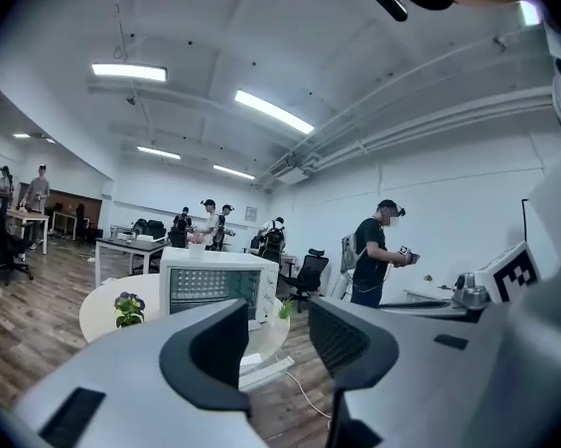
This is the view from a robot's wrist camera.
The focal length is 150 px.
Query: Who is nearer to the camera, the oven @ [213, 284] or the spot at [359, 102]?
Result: the oven @ [213, 284]
